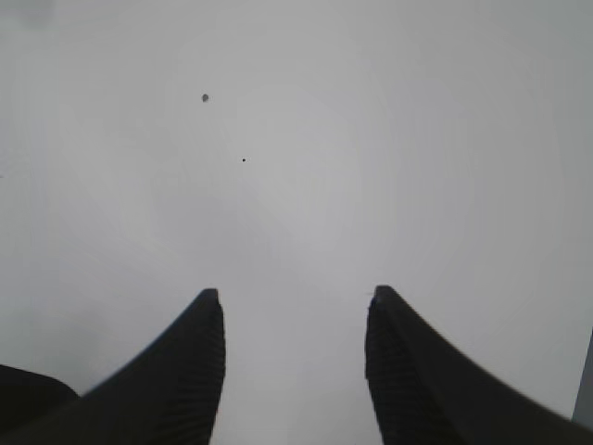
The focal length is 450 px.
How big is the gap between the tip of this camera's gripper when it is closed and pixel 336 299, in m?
0.266

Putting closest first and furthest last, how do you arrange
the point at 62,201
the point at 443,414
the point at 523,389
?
1. the point at 443,414
2. the point at 62,201
3. the point at 523,389

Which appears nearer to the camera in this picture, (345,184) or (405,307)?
(405,307)

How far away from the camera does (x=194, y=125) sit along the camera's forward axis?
1.193ft

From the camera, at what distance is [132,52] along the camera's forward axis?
35.7 cm

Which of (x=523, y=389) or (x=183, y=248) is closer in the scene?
(x=183, y=248)

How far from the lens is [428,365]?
80mm

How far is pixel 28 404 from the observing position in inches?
12.82

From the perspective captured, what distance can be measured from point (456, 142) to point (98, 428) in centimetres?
39.8

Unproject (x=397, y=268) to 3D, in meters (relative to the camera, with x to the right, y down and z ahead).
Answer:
(0.086, 0.055, 0.392)

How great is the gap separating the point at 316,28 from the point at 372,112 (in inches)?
3.39

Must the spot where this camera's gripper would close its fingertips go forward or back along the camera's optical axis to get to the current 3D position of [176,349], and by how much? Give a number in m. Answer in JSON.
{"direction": "back", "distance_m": 0.035}

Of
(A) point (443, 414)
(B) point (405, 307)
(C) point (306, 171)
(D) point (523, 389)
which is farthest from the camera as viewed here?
(D) point (523, 389)

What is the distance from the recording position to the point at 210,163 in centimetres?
36.5

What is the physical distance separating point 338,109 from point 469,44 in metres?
0.143

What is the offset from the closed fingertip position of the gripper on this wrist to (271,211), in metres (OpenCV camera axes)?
(-0.021, -0.020, 0.251)

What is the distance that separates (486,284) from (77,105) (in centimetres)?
37.1

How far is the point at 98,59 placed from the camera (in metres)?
0.352

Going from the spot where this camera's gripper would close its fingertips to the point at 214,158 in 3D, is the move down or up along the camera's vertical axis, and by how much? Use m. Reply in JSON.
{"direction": "up", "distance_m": 0.063}

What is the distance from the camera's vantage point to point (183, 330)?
0.093m

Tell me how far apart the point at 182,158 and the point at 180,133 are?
0.81 inches

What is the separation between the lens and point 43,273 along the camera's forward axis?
33.3 centimetres

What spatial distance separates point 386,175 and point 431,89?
0.296ft

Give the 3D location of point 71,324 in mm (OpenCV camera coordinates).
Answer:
(-166, 87, 335)

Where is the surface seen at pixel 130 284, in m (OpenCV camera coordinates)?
(-0.127, 0.060, 0.346)

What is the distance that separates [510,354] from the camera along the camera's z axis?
41.0 centimetres

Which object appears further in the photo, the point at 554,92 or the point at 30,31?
the point at 554,92
